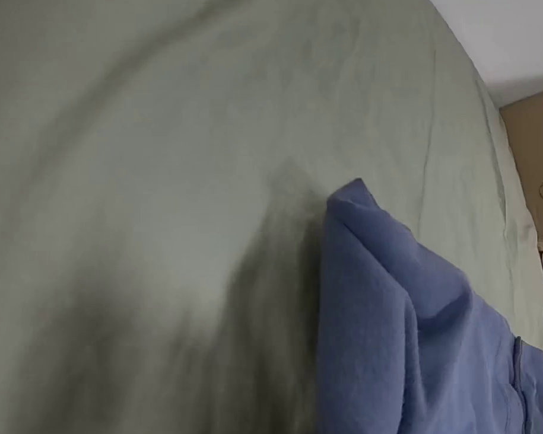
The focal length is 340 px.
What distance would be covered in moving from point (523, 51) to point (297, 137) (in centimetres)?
114.3

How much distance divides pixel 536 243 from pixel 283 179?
82.9cm

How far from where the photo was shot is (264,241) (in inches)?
4.67

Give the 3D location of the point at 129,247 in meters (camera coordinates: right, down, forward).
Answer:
(-0.039, 0.006, 0.089)

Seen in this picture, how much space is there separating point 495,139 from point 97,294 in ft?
2.55

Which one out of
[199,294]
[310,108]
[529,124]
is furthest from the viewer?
[529,124]

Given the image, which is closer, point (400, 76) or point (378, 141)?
point (378, 141)

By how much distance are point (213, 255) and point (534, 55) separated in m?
1.24

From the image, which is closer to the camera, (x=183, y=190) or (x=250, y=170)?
(x=183, y=190)

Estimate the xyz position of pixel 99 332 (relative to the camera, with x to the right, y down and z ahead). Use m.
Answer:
(-0.043, 0.024, 0.074)

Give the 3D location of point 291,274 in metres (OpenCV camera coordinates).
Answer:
(0.007, 0.020, 0.120)

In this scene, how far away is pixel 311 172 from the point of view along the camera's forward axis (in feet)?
0.49

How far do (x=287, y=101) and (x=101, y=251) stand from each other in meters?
0.11

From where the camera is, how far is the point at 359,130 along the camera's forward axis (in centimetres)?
19.3

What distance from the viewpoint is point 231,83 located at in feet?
0.45

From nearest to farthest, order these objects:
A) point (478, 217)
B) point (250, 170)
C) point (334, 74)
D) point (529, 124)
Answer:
point (250, 170) < point (334, 74) < point (478, 217) < point (529, 124)

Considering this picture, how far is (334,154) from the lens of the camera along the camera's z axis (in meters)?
0.17

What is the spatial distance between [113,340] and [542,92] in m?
1.36

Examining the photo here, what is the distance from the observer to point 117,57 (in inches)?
4.17

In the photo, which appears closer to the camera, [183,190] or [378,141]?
[183,190]

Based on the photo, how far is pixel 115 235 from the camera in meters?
0.09

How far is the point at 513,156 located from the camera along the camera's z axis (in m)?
0.81

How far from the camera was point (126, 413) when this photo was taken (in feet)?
0.23
